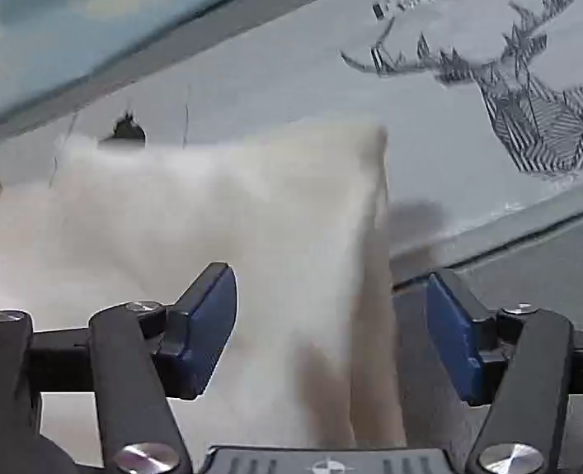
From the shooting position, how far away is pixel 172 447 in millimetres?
66

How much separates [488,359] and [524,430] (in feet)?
0.094

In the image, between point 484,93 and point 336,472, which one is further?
point 484,93

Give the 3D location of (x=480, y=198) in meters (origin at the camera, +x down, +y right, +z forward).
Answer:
(-0.018, 0.094, 0.300)

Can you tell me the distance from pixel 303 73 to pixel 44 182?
0.239 m

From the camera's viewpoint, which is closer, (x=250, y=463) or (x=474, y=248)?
(x=250, y=463)

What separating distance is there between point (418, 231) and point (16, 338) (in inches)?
9.54

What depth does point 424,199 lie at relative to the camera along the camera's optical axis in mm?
316

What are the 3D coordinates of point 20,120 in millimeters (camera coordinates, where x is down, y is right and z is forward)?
(-114, -288, 602)

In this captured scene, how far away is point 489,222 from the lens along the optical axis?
0.289 m

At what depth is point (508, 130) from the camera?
0.320m

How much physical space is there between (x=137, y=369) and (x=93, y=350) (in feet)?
0.036

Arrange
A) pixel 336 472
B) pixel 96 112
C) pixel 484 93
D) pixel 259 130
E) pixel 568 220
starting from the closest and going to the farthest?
1. pixel 336 472
2. pixel 568 220
3. pixel 484 93
4. pixel 259 130
5. pixel 96 112

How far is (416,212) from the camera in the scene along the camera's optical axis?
12.32 inches

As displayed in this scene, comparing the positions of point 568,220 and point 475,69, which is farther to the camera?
point 475,69

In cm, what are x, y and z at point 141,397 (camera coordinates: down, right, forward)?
(2.1, -1.9, 7.5)

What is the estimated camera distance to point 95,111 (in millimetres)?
541

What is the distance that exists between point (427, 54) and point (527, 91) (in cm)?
8.3

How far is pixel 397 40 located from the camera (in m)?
0.414

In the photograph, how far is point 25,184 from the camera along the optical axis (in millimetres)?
506

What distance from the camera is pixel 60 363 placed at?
9.2cm

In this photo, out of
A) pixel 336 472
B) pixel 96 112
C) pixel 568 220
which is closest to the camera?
pixel 336 472

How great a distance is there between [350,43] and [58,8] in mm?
434
